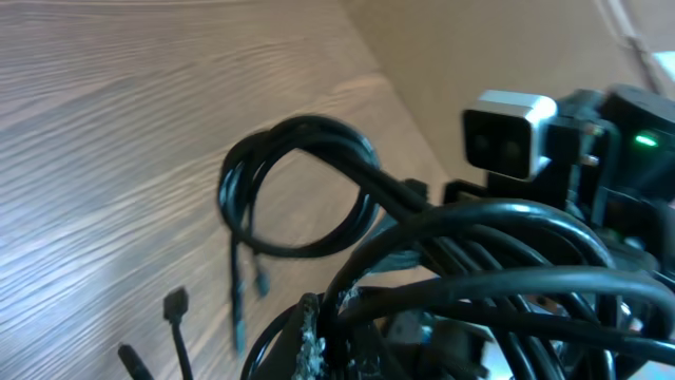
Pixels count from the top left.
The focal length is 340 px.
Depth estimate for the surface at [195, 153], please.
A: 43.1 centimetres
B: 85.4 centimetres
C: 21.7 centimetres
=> A
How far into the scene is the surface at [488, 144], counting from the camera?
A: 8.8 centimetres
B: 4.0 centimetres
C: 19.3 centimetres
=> C
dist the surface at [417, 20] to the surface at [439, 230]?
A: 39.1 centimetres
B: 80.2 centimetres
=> B
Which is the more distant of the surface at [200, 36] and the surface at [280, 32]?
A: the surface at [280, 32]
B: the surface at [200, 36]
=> A
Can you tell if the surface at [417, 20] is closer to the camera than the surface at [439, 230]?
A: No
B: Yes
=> A
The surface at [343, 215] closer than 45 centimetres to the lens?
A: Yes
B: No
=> B
